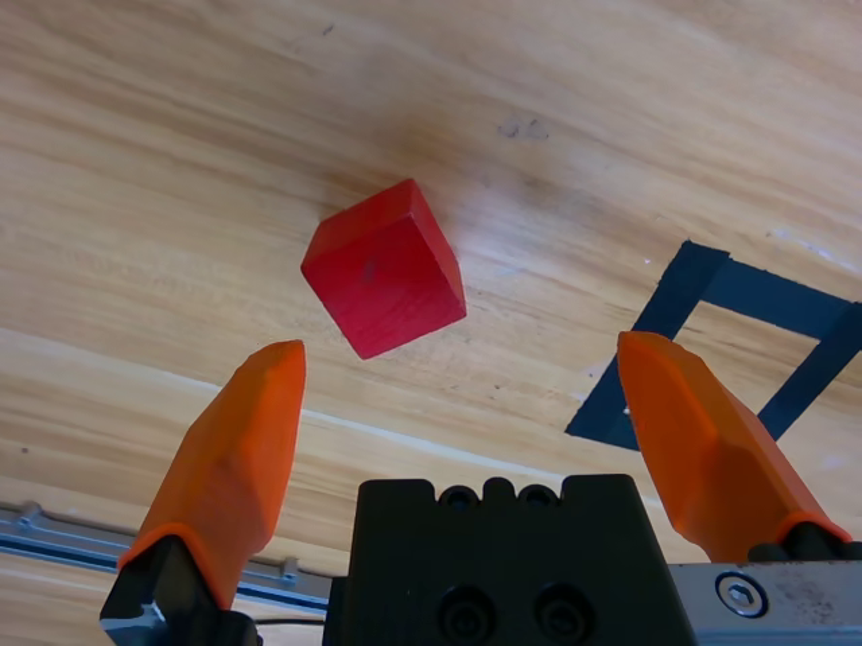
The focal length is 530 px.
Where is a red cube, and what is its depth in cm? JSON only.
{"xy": [381, 269], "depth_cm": 16.5}
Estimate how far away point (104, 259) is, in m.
0.205
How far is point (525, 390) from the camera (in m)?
0.240
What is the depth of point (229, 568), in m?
0.089
